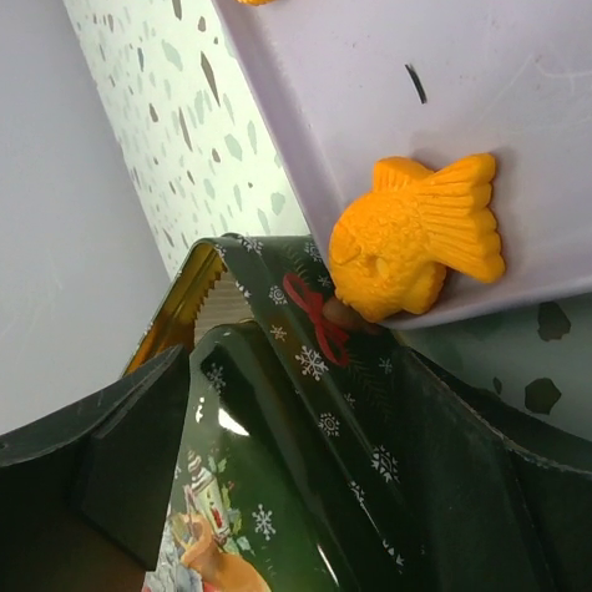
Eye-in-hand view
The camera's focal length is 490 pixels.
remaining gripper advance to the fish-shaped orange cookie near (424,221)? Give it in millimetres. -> Roughly 7 millimetres.
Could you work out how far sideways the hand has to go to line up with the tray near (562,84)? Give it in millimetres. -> Right by 50 millimetres.
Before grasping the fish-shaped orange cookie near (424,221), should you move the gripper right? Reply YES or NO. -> YES.
